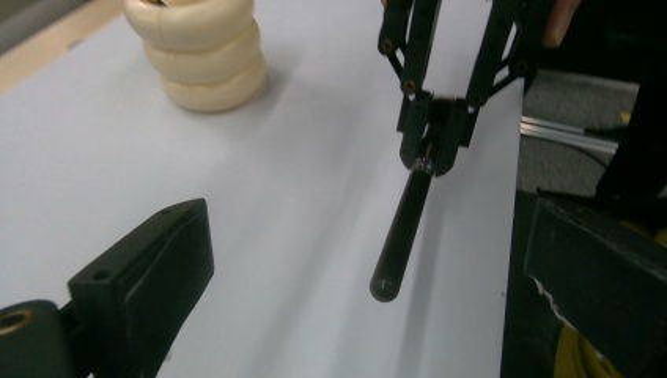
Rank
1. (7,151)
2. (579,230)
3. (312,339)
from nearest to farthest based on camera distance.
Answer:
(579,230) → (312,339) → (7,151)

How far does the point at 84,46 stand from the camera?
1.301ft

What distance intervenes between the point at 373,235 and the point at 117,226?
19.3 centimetres

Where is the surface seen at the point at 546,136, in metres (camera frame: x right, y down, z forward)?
(0.636, -0.159, 1.014)

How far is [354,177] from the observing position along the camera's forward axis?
28.4cm

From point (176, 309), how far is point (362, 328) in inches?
6.28

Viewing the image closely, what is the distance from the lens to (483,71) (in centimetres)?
16.1

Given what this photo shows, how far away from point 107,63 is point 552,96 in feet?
4.128

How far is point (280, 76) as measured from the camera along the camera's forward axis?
363 millimetres

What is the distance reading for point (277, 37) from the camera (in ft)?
1.337

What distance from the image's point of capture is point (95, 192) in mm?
274

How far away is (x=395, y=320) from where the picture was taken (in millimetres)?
217

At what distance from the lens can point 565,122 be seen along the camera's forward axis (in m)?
1.062

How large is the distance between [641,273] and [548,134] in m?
1.136

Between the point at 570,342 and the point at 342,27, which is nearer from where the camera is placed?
the point at 570,342

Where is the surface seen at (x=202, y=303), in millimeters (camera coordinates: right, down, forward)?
(-86, 74, 222)

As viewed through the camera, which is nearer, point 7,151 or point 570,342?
point 570,342
